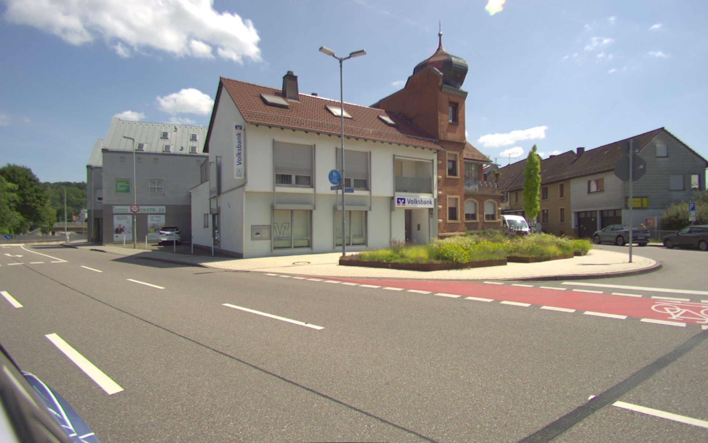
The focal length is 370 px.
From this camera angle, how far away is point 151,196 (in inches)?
1369

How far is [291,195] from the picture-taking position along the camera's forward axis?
18162mm

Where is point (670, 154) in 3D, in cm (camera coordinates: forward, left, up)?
(3254, -2849, 569)

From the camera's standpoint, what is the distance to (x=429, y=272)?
1127 centimetres

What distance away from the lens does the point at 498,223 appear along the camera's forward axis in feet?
93.4

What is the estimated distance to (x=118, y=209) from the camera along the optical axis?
33847mm

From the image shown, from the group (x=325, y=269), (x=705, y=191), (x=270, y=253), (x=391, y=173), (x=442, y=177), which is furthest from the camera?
(x=705, y=191)

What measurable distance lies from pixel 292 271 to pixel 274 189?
5.61 meters

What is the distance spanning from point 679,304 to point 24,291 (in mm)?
14445

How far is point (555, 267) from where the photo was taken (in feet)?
38.1

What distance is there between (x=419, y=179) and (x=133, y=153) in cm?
2722

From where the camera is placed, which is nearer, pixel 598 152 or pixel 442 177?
pixel 442 177

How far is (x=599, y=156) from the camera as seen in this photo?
127 feet

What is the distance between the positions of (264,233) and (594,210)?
3395 centimetres

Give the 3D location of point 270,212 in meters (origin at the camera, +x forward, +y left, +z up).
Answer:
(17.55, 3.72, 0.36)

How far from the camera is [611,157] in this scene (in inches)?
1400

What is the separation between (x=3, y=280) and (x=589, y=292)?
16523mm

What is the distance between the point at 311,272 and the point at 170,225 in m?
27.8

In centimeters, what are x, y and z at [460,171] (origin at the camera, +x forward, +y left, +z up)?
(2422, -734, 312)

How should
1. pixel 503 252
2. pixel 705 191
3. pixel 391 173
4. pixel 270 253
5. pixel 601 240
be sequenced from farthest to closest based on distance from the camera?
pixel 705 191 → pixel 601 240 → pixel 391 173 → pixel 270 253 → pixel 503 252

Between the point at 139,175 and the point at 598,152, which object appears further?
the point at 598,152

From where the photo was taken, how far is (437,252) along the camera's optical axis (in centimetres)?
1236

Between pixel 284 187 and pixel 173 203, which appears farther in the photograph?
pixel 173 203
